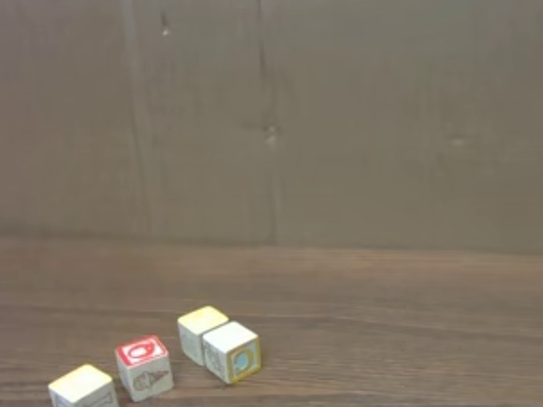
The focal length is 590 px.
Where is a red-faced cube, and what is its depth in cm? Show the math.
Pixel: (141, 357)
Edges: (136, 341), (154, 394)
Apparent span = √((154 - 136)² + (394 - 341)²) = 56 px
True span ≈ 3.9 cm
Depth = focal length · true span / apparent span = 590 · 3.9 / 56 = 41.1 cm
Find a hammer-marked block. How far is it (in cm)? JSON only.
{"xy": [85, 402], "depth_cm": 37.0}
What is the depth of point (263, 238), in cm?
65.9
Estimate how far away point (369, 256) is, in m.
0.61
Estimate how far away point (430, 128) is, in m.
0.58
